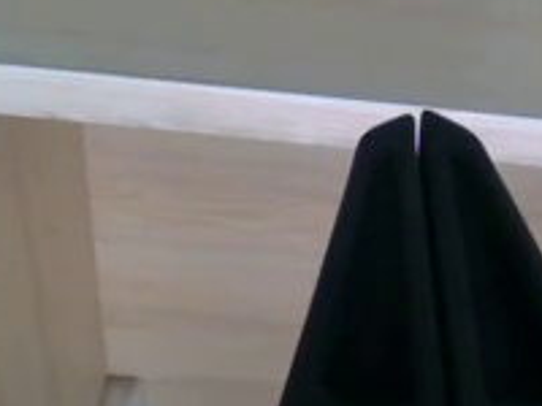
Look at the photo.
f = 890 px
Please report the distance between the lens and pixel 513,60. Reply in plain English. The camera is separated from pixel 513,60 by 30.4 cm.
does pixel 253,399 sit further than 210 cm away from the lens nope
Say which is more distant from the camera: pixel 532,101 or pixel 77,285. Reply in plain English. Checking pixel 532,101 against pixel 77,285, the farther from the camera turns out to be pixel 77,285.
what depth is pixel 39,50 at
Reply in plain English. The distance between the lens and pixel 39,50 is 29.2 cm.
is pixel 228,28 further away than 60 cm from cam nope
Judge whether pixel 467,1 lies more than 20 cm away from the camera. yep
